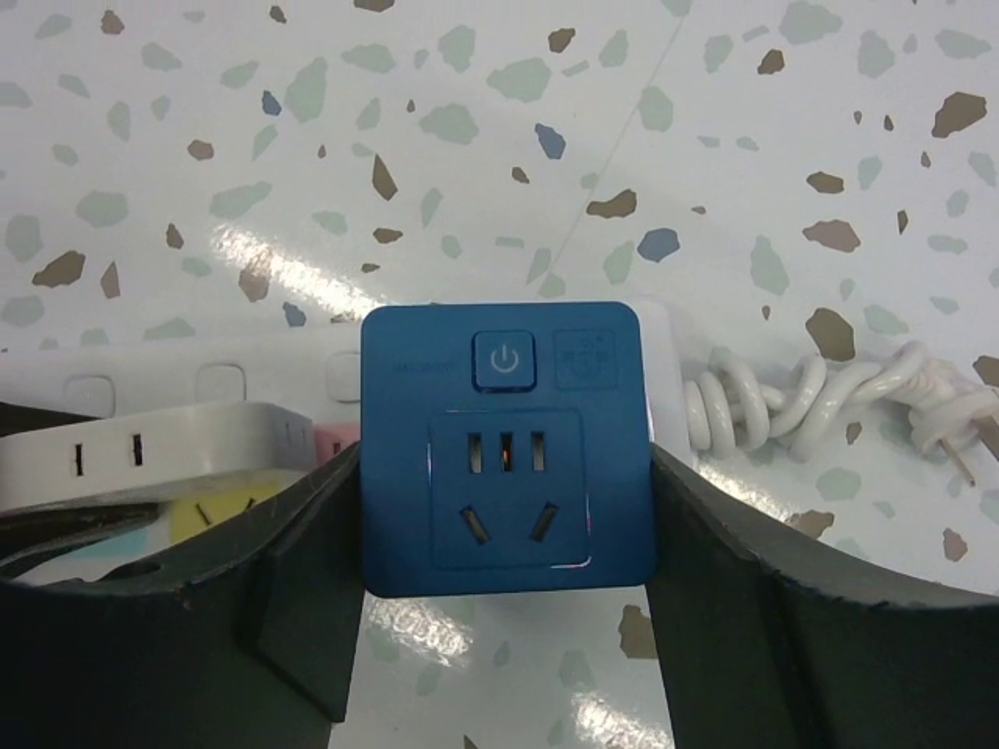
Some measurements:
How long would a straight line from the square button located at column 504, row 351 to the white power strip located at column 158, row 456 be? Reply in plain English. I'd say 7.9 cm.
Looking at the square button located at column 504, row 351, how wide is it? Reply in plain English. I'd say 1.2 cm.
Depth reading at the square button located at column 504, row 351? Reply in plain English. Looks like 12.7 cm.
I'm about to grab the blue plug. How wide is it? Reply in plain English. Close to 5.8 cm.
